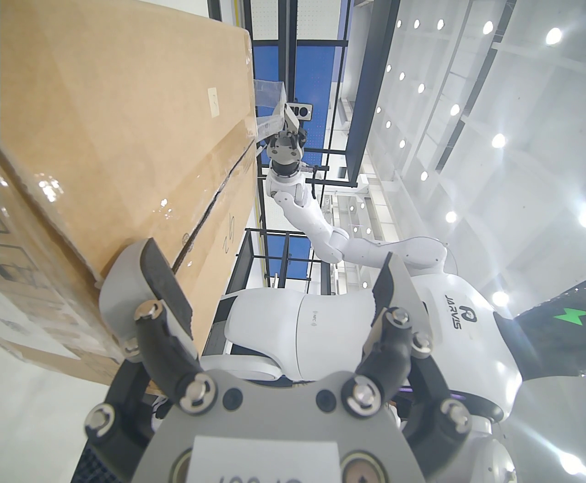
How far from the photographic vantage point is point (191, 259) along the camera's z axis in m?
0.158

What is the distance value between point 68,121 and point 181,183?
73mm

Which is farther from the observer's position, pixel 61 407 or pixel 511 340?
pixel 511 340

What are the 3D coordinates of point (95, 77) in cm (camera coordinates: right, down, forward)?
(-6.4, -5.8, 6.9)

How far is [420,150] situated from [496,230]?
88.10 inches

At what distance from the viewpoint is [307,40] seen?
2206 millimetres

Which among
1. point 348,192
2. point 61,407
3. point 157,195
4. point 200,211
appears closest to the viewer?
point 157,195

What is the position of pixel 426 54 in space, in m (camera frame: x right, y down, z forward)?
(2.979, -3.881, 4.109)

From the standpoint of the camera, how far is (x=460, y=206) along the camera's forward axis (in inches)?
157.77

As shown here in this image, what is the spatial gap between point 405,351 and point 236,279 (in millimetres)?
1576

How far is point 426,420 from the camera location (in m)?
0.061

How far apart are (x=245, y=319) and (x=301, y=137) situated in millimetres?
444

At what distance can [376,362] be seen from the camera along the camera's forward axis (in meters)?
0.064

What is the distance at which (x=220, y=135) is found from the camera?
0.626 ft

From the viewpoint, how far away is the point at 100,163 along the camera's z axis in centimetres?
7.6

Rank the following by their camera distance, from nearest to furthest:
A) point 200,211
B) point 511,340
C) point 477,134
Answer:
point 200,211, point 511,340, point 477,134

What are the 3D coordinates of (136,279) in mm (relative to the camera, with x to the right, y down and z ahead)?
(-50, 12, 75)

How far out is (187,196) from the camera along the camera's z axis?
14.3 cm

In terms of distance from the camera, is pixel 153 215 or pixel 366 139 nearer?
pixel 153 215

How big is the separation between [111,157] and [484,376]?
22.07 inches

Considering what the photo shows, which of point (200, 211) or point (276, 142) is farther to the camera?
point (276, 142)

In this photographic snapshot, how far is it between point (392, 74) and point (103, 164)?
22.177ft

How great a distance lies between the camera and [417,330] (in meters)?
0.076
